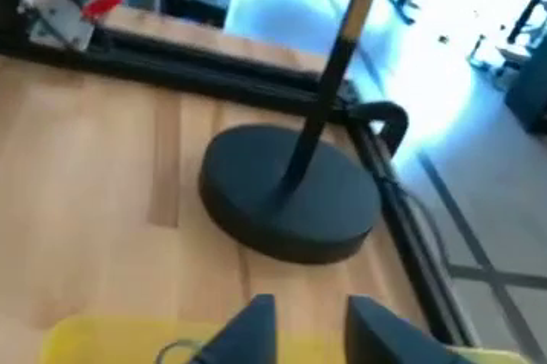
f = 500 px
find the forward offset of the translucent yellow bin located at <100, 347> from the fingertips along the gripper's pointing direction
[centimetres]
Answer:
9.6 cm
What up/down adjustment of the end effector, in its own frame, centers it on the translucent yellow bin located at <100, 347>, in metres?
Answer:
0.070 m down
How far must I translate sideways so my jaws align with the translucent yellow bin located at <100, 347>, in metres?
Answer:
0.088 m to the left
